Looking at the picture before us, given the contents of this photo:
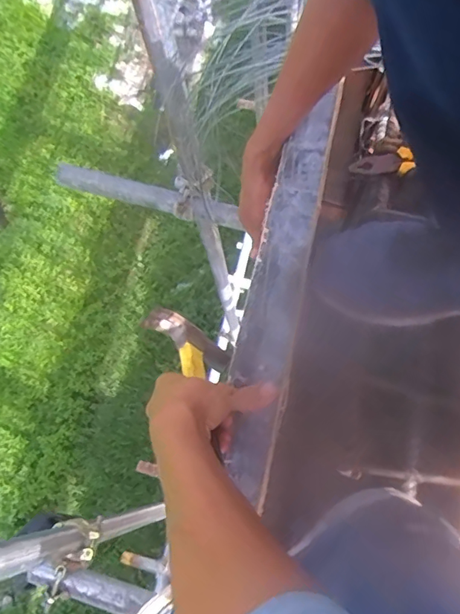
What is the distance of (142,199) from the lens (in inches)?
41.25

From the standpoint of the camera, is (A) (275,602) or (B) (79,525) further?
(B) (79,525)

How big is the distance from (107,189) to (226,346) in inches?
60.43

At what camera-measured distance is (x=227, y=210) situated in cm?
103.1

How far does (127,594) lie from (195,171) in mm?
792

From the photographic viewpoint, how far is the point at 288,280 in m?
0.481

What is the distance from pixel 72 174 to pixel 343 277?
0.723m

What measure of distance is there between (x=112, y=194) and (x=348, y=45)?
71.2 cm

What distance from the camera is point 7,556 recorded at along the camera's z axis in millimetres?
603

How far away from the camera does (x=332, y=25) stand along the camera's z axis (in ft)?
1.472

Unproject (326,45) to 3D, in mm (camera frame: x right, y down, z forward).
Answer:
(93, -251, 460)

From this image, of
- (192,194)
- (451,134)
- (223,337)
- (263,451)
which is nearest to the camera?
(451,134)

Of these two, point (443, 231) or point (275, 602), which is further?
point (443, 231)

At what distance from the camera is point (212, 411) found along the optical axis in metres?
0.383

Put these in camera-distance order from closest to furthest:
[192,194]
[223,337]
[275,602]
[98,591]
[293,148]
1. [275,602]
2. [293,148]
3. [98,591]
4. [192,194]
5. [223,337]

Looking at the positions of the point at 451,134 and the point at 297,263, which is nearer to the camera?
the point at 451,134

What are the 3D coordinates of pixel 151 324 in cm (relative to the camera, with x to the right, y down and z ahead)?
(-8.5, 1.9, 52.0)

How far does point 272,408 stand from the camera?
45.0 cm

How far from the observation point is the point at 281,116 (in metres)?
0.506

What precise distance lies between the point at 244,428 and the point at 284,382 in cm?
5.8

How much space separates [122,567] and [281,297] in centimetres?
200.7

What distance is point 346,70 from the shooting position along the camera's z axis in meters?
0.494

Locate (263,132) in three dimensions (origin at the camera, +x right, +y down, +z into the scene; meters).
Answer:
(0.037, -0.192, 0.530)
